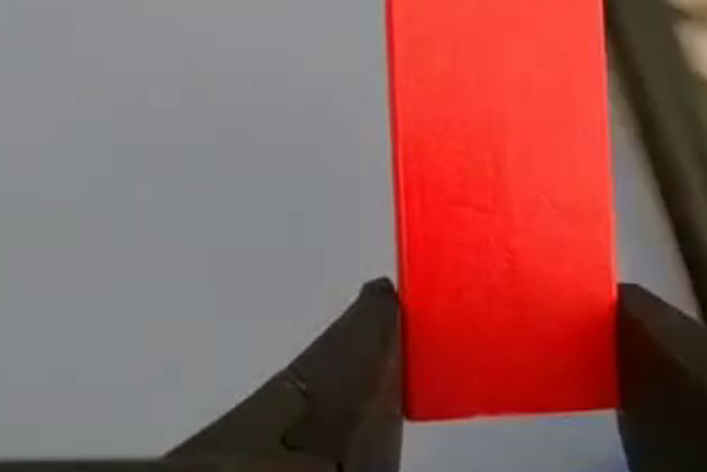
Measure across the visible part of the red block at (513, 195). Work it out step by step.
Real span ≈ 2.7 cm
Edges: (397, 202), (610, 191)
Span in the image = √((610 − 397)² + (202 − 191)²) = 213 px
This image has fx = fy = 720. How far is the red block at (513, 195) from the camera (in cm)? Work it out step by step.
Distance from the camera = focal length × real span / span in the image = 720 × 2.7 / 213 = 9.1 cm
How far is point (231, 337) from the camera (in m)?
0.200
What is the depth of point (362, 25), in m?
0.205
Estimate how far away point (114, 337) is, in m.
0.189
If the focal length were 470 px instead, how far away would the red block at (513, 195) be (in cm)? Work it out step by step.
Distance from the camera = focal length × real span / span in the image = 470 × 2.7 / 213 = 6.0 cm
